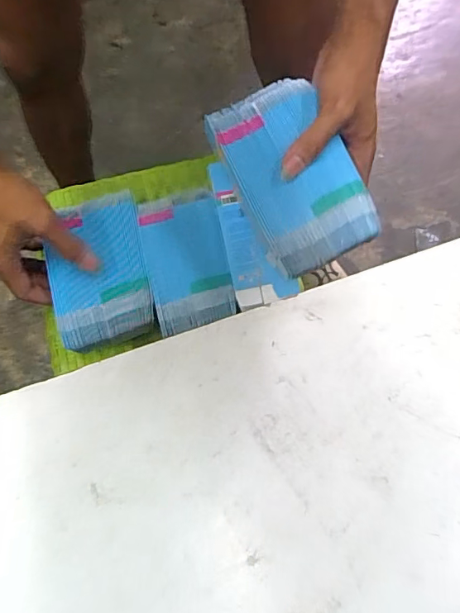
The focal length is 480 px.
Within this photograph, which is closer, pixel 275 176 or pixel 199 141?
pixel 275 176

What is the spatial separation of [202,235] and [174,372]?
8.74 inches

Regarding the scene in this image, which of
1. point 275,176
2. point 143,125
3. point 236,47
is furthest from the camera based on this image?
point 236,47

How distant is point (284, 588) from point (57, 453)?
0.145m

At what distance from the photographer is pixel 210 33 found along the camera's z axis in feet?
4.451

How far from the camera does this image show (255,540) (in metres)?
0.257

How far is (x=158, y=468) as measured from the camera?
270mm

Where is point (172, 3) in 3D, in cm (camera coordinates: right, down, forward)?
(-16.0, -84.2, 132.0)

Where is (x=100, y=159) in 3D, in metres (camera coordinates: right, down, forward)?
(-0.300, -0.343, 1.103)

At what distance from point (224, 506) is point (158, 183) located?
0.401m

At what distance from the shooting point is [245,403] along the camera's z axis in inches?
11.05

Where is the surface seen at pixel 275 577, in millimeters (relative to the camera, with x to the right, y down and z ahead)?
(24, 144, 251)

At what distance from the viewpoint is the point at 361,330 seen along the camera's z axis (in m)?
0.294

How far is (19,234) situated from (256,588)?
331 mm

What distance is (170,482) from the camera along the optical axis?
0.877ft

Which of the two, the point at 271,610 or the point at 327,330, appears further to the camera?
the point at 327,330

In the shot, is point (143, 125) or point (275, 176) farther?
point (143, 125)

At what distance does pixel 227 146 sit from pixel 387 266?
178mm

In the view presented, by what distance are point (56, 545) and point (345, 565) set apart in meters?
0.156

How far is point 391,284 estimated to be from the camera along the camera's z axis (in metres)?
0.304

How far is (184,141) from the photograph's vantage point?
124.6 centimetres

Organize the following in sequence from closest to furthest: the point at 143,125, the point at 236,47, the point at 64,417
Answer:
the point at 64,417 → the point at 143,125 → the point at 236,47

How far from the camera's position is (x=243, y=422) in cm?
27.7
